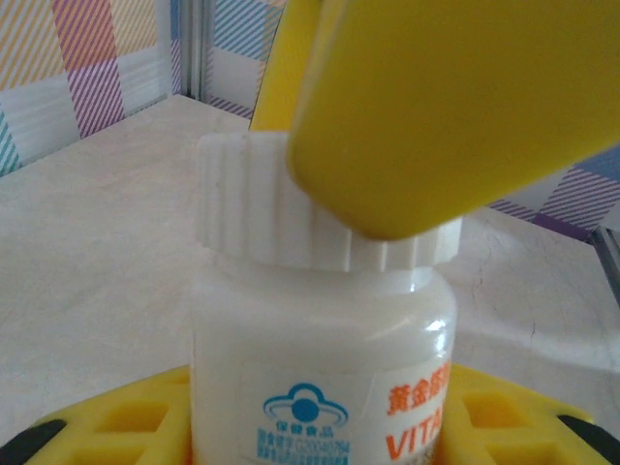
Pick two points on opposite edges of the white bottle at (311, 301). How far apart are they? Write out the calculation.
Physical span ≈ 4.1 cm
Endpoints: (192, 296), (456, 308)
Span in pixels = √((456 - 192)² + (308 - 296)²) = 264 px
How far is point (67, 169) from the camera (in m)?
0.44
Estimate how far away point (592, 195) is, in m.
0.58
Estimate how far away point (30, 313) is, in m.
0.30
